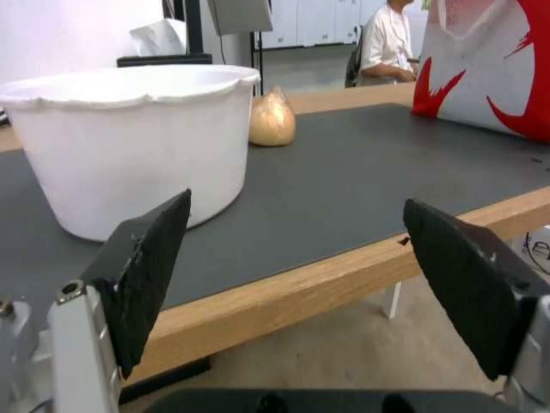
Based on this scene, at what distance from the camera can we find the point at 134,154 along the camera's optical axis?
0.676 feet

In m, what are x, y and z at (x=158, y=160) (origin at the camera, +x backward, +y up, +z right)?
(-0.215, 0.027, -0.089)

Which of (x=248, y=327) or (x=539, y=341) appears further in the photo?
(x=248, y=327)

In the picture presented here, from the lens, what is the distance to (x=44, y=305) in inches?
7.41

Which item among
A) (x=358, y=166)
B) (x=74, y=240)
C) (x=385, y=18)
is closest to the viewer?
(x=74, y=240)

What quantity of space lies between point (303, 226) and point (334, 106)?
1.501 feet

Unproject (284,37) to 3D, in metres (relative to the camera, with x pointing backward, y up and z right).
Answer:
(-2.792, 1.278, 0.105)

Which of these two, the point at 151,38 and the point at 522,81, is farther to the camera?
the point at 151,38

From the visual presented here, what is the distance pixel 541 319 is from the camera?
2.69 inches

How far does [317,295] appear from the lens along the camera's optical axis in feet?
0.693

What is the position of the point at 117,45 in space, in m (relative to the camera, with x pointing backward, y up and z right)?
(-0.677, 0.297, -0.385)

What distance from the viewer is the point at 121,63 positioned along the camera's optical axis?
58.0 cm

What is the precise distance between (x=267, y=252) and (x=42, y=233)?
0.211 meters

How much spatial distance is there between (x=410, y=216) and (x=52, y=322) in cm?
12.7

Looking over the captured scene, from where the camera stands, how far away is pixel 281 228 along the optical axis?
0.852 feet

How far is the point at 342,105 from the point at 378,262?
19.93 inches

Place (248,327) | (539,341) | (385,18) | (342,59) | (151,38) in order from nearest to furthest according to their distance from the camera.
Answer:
(539,341), (248,327), (151,38), (385,18), (342,59)

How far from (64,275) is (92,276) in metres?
0.175

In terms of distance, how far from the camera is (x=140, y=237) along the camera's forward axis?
0.093 meters

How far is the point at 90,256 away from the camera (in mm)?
230

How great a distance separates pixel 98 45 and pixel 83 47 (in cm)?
3.2

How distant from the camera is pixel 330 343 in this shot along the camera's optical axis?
117.2 cm
